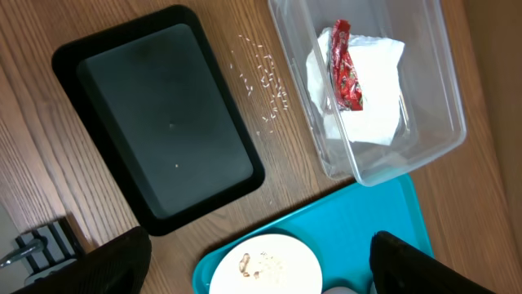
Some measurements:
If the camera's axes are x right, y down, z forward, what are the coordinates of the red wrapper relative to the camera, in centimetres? (12.8, -9.0, 40.1)
